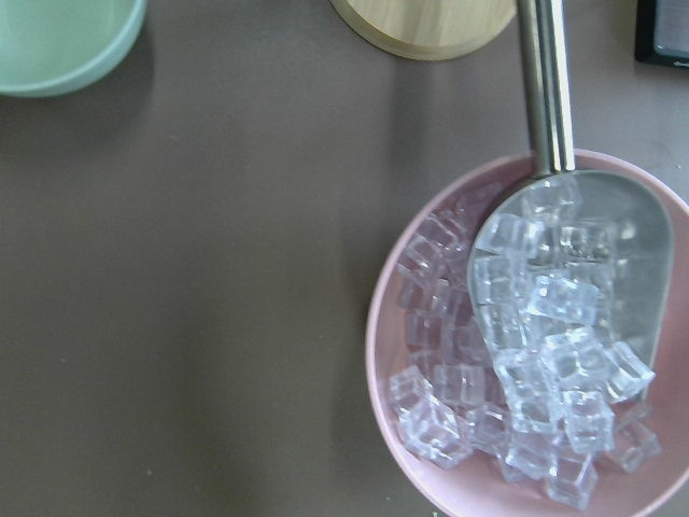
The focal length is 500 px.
Q: In this image, is the metal scoop over 50 centimetres away from the camera? Format: JSON
A: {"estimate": false}
Q: what is distance between the surface at <350, 456> and the surface at <276, 47>
Use cm. No need to be exact. Format: JSON
A: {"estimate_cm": 27}
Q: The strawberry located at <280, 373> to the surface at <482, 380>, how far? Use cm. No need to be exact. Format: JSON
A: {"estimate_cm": null}
Q: please estimate depth for the surface at <103, 357>
Use cm. No need to be exact. Format: JSON
A: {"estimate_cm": 31}
